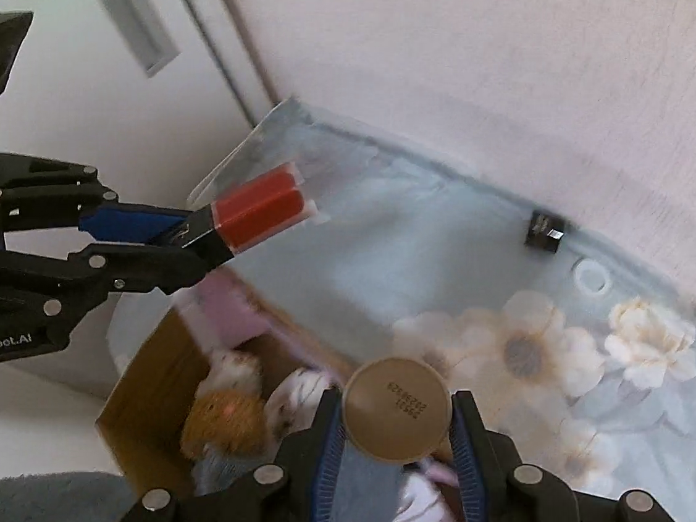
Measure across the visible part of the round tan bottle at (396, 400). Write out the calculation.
True span ~ 3.6 cm
Opposite edges: (396, 356), (396, 464)
Apparent span = 464 - 356 = 108 px
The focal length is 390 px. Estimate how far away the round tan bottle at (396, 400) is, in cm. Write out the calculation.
Distance = focal length * true span / apparent span = 390 * 3.6 / 108 = 13.0 cm
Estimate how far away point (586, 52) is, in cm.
18.9
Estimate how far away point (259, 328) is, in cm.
32.8
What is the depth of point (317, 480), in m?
0.083
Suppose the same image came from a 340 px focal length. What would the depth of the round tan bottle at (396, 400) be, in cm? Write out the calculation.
Distance = focal length * true span / apparent span = 340 * 3.6 / 108 = 11.3 cm
